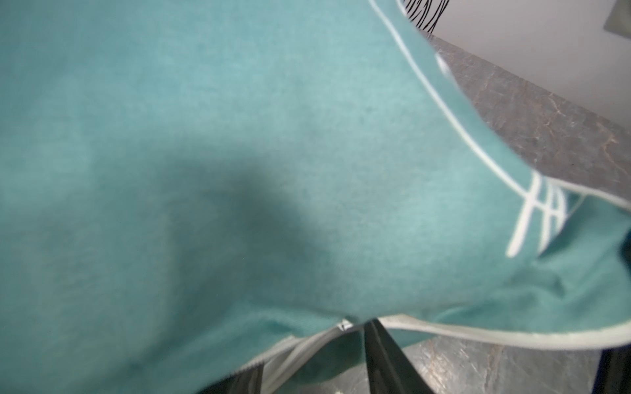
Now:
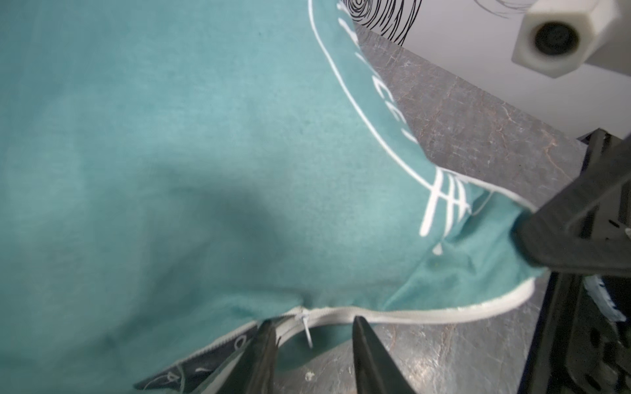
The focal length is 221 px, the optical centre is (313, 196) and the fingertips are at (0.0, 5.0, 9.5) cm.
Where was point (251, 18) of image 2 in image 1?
out of view
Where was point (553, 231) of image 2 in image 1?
out of view
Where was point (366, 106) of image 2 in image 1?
[441, 90]
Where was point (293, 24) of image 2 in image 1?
out of view
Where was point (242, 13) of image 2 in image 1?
out of view
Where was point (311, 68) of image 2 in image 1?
[372, 41]
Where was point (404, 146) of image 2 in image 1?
[491, 142]
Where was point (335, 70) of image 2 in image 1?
[400, 43]
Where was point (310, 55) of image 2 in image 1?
[369, 25]
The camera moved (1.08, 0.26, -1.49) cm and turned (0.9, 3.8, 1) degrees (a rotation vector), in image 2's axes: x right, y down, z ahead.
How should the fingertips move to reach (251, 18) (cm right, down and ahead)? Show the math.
Same point in image 1: out of view, so can't triangulate
Estimated depth ≈ 7.7 cm
Right of the camera ≈ -2.2 cm
Down from the camera ≈ -5.9 cm
From the fingertips = (right, down, depth) − fingertips = (-2.2, -5.9, 7.7) − (0.0, 5.0, 9.5) = (-2.2, -10.9, -1.8) cm
If I closed now, would that point be between the fingertips? no
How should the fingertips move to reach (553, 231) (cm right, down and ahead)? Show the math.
Same point in image 1: out of view, so can't triangulate
Estimated depth ≈ 8.5 cm
Right of the camera = (x − centre x) × depth ÷ focal length = (553 − 313) × 8.5 ÷ 221 = 9.2 cm
Down from the camera = (y − centre y) × depth ÷ focal length = (231 − 196) × 8.5 ÷ 221 = 1.3 cm
From the fingertips = (right, down, depth) − fingertips = (9.2, 1.3, 8.5) − (0.0, 5.0, 9.5) = (9.2, -3.7, -1.0) cm
If I closed now, would that point be between the fingertips? no
